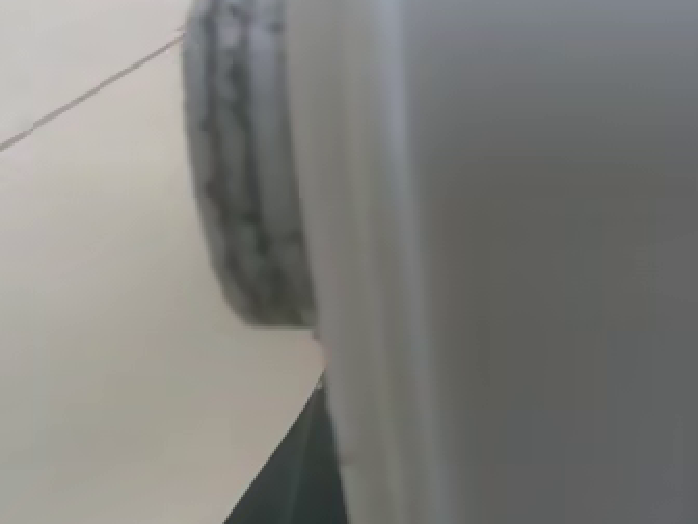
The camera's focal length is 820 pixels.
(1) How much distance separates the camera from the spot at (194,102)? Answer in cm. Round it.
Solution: 6 centimetres
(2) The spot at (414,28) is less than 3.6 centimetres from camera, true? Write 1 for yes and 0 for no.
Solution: 0
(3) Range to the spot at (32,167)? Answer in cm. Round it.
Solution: 38 centimetres
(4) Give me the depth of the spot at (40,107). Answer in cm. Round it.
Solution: 41 centimetres
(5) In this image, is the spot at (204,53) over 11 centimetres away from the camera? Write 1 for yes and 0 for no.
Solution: 0
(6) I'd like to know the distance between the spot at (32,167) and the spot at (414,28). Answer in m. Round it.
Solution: 0.36 metres
